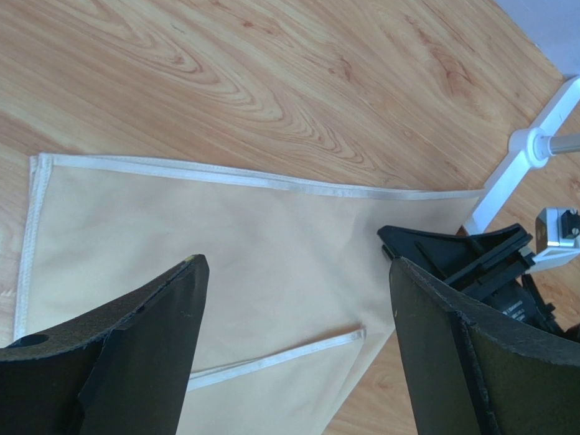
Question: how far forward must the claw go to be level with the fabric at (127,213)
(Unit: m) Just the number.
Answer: 0.12

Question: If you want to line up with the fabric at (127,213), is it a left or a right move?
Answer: left

